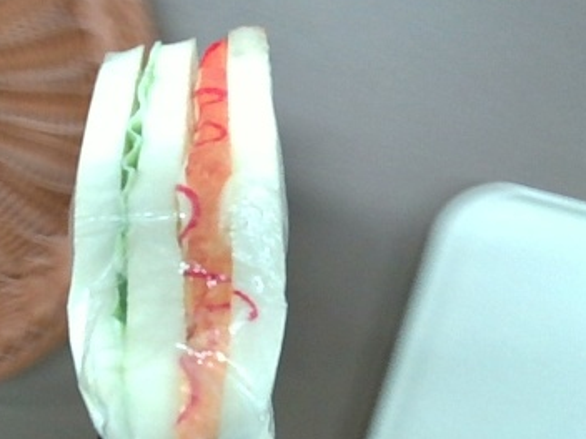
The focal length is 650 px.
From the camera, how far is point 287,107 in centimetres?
33.3

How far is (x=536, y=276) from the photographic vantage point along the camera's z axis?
349 millimetres

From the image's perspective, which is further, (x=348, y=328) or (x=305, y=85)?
(x=348, y=328)

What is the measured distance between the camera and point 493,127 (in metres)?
0.336

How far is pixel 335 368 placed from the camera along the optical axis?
0.360m

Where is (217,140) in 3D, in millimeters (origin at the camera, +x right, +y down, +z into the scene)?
(-19, -19, 157)

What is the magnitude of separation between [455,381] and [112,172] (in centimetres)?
26.4

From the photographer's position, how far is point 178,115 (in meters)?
0.162

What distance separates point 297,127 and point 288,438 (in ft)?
0.575

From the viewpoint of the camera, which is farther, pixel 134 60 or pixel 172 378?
pixel 134 60

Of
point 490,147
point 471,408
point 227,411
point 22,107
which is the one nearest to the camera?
point 227,411

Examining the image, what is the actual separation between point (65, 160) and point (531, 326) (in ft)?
0.850

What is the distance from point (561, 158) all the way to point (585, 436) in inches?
6.00

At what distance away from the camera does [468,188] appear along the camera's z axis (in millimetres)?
342

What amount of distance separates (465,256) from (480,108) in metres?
0.076

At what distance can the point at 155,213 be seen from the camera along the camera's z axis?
0.145m

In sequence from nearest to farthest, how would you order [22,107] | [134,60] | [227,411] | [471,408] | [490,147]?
[227,411]
[134,60]
[22,107]
[490,147]
[471,408]

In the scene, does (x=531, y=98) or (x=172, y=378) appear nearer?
(x=172, y=378)

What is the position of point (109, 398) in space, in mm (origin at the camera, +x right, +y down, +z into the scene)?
(-37, 36, 125)

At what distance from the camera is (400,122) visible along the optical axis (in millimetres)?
335

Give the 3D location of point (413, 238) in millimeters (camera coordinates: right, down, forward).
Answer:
(62, 10, 347)

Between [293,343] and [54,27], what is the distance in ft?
0.681

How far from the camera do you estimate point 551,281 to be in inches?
13.78
